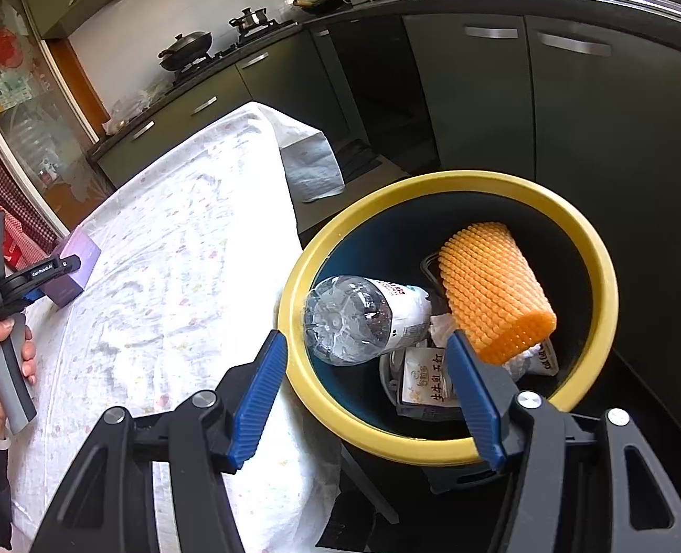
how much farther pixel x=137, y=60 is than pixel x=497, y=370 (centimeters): 124.8
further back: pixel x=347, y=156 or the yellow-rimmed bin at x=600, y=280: pixel x=347, y=156
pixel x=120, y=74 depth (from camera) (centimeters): 134.8
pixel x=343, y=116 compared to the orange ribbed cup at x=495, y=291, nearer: orange ribbed cup at x=495, y=291
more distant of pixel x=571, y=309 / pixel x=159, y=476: pixel x=571, y=309
